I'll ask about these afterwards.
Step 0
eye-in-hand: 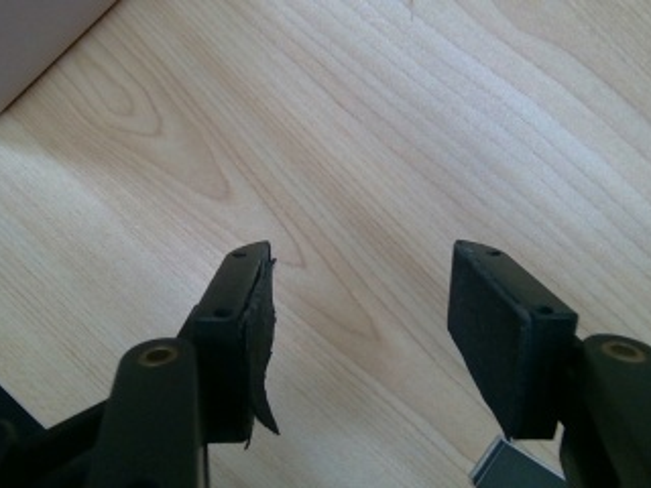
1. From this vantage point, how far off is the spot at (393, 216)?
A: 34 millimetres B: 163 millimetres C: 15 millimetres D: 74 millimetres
B
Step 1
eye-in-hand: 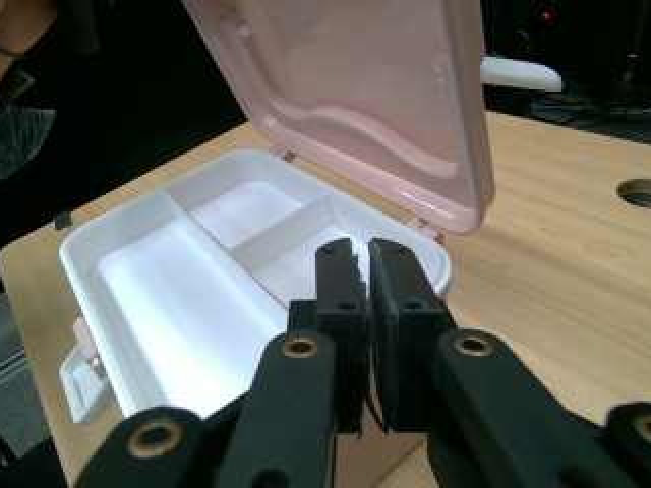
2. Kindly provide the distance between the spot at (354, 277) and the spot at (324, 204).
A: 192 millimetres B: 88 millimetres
A
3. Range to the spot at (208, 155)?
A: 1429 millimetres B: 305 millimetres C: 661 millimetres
C
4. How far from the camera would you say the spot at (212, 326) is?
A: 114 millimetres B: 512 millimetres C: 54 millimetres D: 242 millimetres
D
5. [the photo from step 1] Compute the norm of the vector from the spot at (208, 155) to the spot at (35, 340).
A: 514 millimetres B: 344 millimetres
B
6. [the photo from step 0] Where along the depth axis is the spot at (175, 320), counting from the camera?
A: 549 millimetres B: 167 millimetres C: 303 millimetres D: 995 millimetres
B
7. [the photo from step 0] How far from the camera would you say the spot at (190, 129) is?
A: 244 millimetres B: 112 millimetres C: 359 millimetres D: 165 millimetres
D
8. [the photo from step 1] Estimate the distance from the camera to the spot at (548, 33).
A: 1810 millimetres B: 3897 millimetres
A
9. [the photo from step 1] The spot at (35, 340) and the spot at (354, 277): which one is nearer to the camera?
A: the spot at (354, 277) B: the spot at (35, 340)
A
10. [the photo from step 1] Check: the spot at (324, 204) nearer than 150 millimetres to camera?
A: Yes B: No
B
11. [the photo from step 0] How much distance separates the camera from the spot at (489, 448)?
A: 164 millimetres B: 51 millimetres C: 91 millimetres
A
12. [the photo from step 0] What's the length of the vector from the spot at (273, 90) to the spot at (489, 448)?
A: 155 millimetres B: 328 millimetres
A
